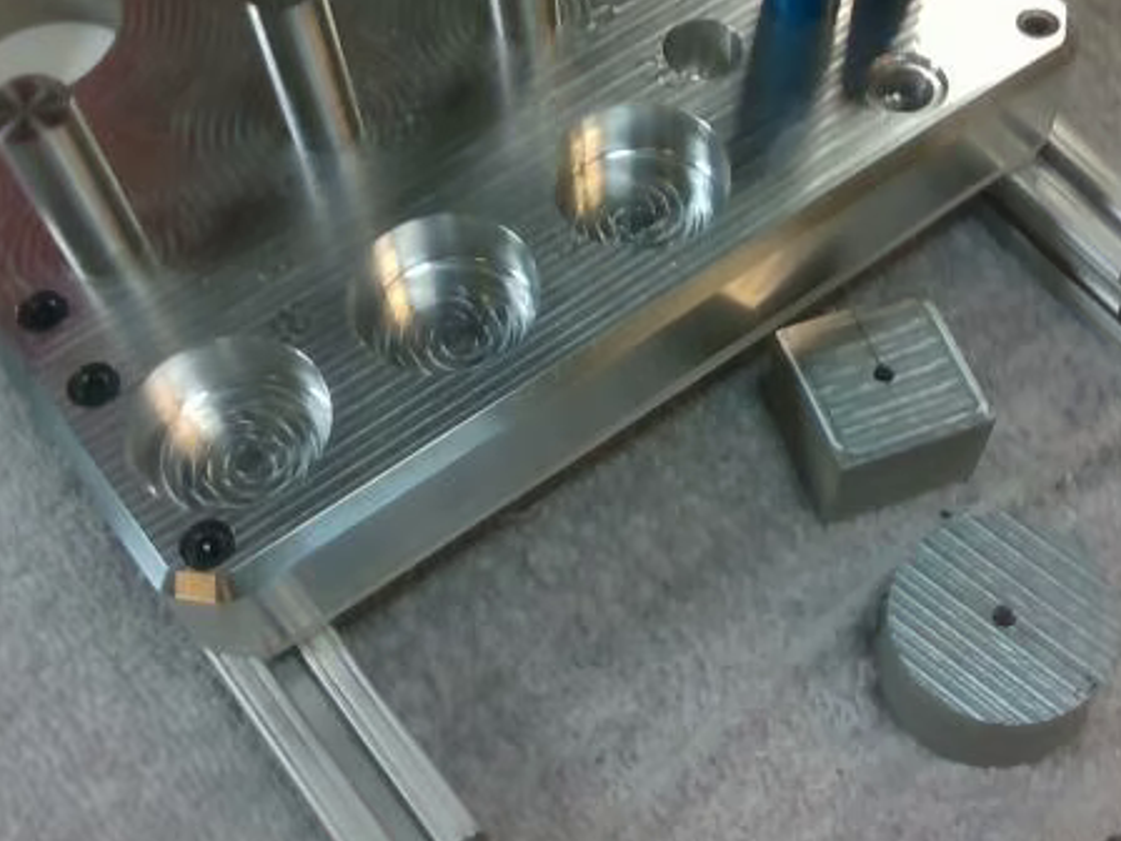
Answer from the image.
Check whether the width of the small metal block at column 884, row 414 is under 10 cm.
Yep.
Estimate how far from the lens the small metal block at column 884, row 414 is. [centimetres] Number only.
34.6
